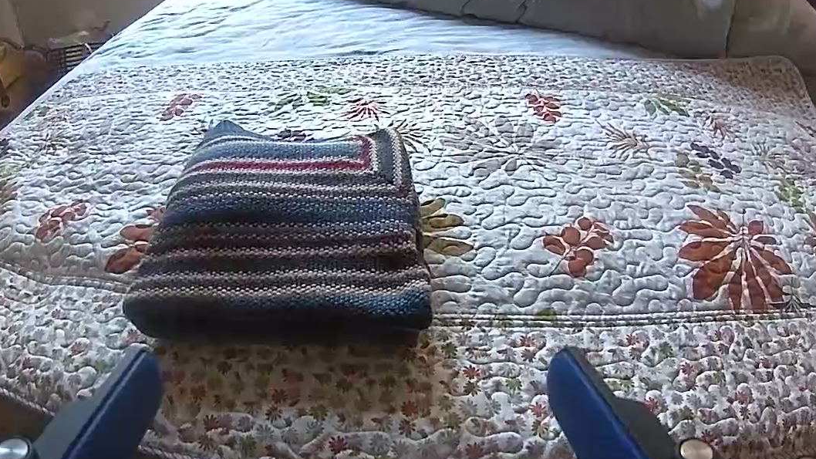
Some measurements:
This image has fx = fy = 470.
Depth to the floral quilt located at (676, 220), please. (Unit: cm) approx. 44.9 centimetres
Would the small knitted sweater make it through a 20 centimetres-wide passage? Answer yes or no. no
